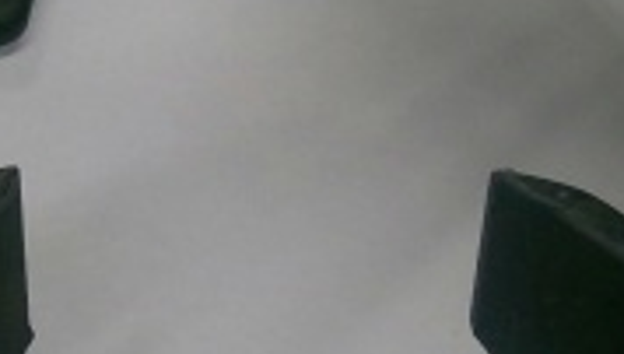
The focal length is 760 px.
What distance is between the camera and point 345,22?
276 millimetres

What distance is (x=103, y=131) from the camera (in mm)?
196

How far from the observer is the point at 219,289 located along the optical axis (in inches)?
7.44

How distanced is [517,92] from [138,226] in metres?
0.175

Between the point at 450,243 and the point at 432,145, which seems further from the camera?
the point at 432,145

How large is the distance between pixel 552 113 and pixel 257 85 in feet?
0.429

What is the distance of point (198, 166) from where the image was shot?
0.206 metres

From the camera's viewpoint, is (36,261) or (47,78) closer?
(36,261)

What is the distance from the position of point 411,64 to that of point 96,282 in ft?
0.504

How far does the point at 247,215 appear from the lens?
20.6 centimetres

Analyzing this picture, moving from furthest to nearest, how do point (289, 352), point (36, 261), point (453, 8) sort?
point (453, 8) → point (289, 352) → point (36, 261)

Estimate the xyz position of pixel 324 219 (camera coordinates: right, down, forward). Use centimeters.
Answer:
(0.3, 1.2, 22.0)

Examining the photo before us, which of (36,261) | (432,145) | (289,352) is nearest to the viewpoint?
(36,261)

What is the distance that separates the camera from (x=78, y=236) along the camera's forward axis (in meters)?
0.175

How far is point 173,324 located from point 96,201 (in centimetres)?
3.6

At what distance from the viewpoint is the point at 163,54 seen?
0.728 ft

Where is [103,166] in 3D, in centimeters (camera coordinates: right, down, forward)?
(-5.3, -0.3, 18.9)

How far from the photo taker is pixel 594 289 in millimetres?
88

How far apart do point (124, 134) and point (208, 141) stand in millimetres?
25

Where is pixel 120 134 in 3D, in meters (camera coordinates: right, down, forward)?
(-0.051, -0.011, 0.198)

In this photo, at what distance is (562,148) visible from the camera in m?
0.302

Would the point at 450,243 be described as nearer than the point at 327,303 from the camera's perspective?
No

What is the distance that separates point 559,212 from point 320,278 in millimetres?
118
